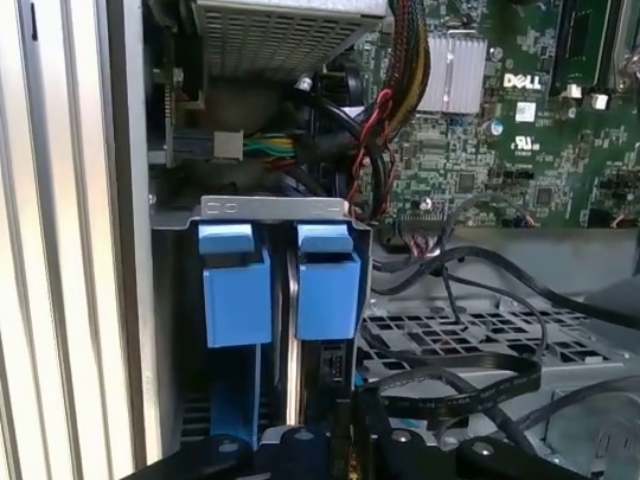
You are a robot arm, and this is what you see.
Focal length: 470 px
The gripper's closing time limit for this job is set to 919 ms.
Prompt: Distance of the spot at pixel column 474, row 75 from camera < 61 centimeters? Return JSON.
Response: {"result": true}

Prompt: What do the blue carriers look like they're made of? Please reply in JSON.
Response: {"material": "plastic"}

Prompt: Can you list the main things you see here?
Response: Blue drive carriers, cables, a green circuit board, a heatsink, a metal case, and a black gripper

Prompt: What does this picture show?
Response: It shows the inside of an open Dell computer, with two blue carriers in a metal bay, a green circuit board, loose cables, and a black gripper at the bottom edge.

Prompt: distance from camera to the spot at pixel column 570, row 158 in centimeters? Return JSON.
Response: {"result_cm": 32.0}

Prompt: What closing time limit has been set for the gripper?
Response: The gripper's closing time limit is 919 ms.

